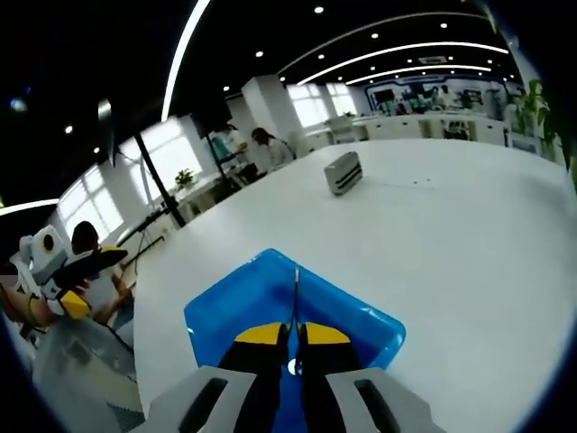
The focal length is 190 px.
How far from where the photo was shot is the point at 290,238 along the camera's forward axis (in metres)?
0.321

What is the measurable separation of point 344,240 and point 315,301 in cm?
12.4

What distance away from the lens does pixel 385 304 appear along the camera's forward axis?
15.6 centimetres

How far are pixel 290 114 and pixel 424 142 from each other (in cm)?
387.3

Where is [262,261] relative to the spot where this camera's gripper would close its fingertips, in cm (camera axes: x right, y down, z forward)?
(-3.5, -2.9, 8.2)

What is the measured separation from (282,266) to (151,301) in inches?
12.18

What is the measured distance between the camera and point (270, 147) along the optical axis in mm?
2023

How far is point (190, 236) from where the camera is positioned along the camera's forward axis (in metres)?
0.528

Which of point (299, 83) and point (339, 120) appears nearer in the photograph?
point (339, 120)

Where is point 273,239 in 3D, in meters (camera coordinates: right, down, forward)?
(-0.030, 0.014, 0.336)

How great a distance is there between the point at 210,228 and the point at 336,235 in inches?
15.14

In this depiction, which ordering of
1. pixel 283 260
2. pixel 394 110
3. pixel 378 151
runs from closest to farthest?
1. pixel 283 260
2. pixel 378 151
3. pixel 394 110

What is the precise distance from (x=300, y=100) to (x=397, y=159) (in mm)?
5364

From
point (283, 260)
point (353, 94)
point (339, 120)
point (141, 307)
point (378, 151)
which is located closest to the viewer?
point (283, 260)

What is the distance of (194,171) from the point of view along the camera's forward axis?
147.96 inches

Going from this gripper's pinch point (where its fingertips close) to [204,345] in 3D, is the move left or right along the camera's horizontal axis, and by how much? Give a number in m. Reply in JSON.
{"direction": "left", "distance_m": 0.081}

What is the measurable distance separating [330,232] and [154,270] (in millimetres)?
468

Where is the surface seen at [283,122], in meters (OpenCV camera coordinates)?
(-0.156, -2.342, 3.604)

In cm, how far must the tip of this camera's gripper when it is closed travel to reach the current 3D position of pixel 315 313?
5.2

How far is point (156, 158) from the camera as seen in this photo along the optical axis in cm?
313.1

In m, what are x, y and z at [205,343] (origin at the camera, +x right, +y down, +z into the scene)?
(-0.079, 0.103, 0.141)

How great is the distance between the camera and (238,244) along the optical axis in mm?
369

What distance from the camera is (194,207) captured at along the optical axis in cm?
319.1

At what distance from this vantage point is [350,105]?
547.2 centimetres

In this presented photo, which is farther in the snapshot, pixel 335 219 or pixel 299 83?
pixel 299 83

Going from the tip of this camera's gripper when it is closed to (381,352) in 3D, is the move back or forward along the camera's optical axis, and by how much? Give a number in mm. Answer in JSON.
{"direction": "back", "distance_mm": 45}

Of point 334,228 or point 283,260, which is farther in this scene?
point 334,228
